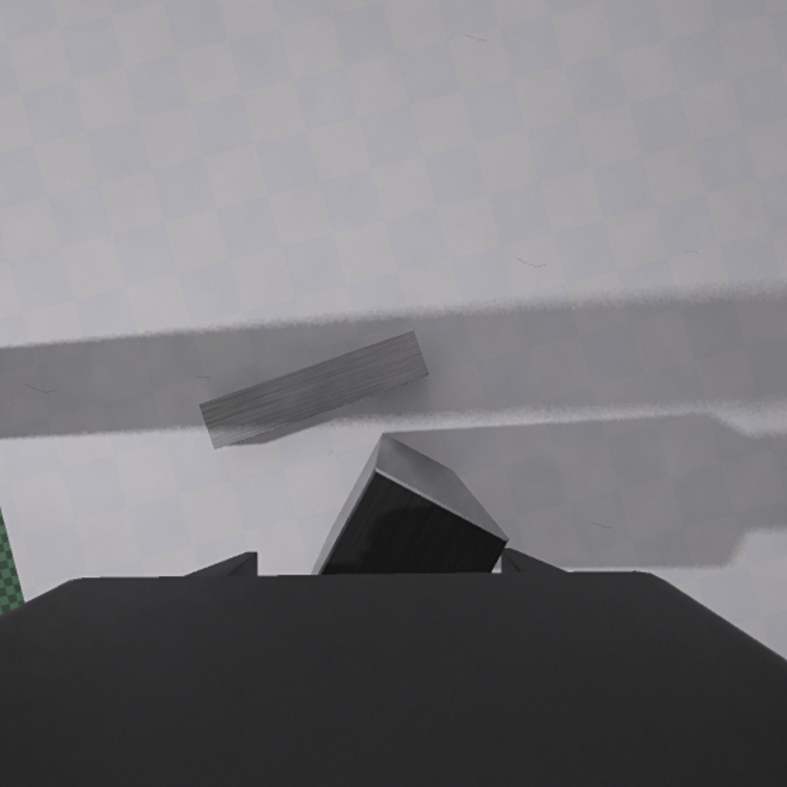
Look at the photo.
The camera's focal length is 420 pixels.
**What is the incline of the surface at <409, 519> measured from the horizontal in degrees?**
0

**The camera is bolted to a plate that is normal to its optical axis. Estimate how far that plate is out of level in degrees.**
0

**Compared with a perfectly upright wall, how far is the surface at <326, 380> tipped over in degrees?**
90

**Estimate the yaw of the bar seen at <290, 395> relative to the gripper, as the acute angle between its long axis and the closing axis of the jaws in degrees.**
18

